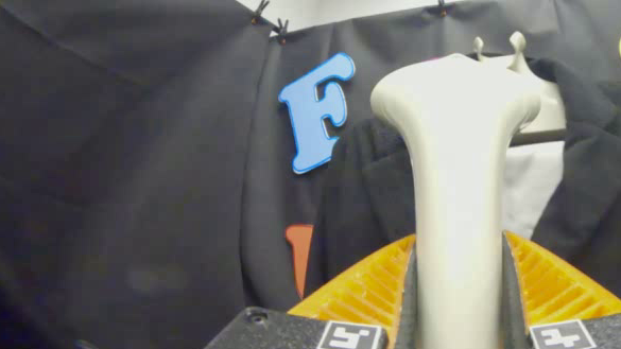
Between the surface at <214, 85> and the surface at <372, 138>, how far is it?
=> 0.743 meters
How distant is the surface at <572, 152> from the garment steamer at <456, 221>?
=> 0.197 meters
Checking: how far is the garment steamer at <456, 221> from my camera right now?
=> 0.114 meters
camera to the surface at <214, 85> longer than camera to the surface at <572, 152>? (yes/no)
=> yes
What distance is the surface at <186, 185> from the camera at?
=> 0.876 meters
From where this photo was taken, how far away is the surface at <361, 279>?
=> 0.115 meters
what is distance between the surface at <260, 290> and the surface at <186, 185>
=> 0.364 meters
